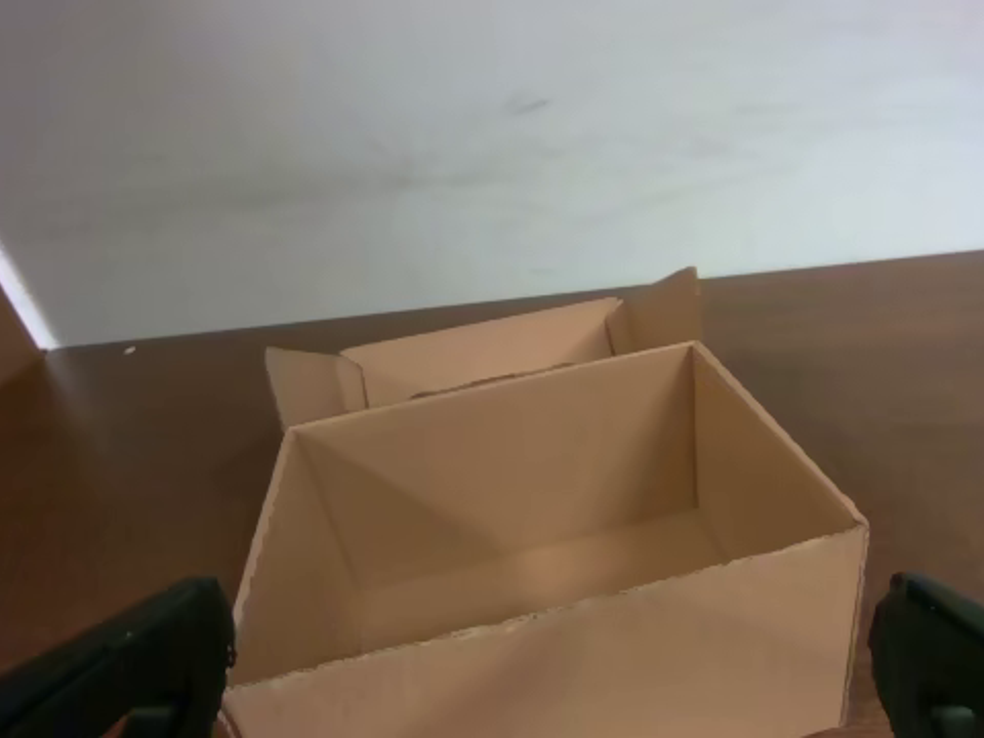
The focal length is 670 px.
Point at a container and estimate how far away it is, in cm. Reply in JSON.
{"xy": [521, 511], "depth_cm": 33.5}
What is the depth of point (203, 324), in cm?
66.7
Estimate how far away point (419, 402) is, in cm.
29.9
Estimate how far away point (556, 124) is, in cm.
55.7
